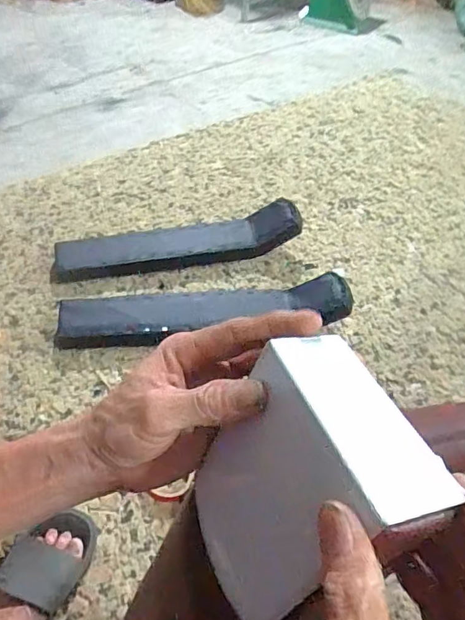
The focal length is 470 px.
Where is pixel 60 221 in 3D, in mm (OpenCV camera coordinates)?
(-463, -241, 1211)

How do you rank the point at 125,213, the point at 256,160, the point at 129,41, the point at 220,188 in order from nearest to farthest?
the point at 125,213, the point at 220,188, the point at 256,160, the point at 129,41

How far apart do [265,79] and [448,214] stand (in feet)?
3.810

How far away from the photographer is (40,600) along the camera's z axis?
63.9 cm

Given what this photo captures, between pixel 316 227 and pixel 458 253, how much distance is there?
36.3cm

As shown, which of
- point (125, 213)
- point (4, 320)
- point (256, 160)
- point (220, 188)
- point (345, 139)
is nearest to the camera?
point (4, 320)

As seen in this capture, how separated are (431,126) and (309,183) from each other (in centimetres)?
67.8

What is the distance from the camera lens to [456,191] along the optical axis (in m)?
1.503

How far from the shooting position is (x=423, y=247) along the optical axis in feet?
4.255

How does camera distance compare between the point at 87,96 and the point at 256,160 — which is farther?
the point at 87,96

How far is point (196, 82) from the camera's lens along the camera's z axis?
2.008 meters

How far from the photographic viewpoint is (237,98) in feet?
6.684

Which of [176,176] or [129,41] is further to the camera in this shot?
[129,41]

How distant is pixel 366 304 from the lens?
1126mm

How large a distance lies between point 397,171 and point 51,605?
1470mm

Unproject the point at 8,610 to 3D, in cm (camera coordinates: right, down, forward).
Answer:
(-29.0, 38.7, 59.8)

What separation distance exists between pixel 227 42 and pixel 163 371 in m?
2.514

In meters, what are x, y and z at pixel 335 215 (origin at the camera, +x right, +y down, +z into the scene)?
(0.288, -0.273, 1.366)

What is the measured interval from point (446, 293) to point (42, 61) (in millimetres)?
2058

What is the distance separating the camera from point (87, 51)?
2.252m

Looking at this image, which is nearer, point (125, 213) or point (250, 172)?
point (125, 213)

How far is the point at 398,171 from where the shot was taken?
5.099 feet

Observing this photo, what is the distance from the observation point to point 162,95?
6.225 ft
